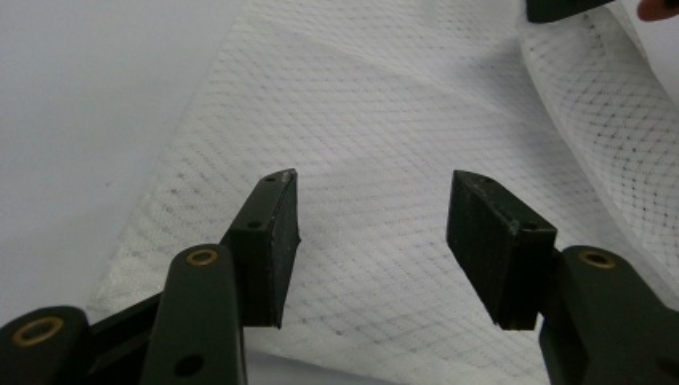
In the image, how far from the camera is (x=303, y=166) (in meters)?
0.149

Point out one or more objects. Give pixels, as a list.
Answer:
- mesh (385, 103)

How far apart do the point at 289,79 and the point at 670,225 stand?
208 millimetres

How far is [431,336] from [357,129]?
9.5cm

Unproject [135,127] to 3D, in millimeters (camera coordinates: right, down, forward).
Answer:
(-80, -25, 137)

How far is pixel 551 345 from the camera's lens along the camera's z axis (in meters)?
0.070

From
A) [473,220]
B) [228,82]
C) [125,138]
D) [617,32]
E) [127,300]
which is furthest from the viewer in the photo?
[617,32]

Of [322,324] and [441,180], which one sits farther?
[441,180]

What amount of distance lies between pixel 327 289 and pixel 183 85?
4.16 inches

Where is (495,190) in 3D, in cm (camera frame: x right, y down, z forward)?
(4.0, 0.0, 8.8)

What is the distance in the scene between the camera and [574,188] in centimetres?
18.7

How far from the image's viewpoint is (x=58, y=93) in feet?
0.439

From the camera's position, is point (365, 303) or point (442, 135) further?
point (442, 135)

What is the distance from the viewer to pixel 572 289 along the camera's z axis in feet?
0.210

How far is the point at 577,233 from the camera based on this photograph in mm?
174

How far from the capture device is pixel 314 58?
0.175 m

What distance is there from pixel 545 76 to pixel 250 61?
16.3cm

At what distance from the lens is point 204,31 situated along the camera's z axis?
0.164 metres
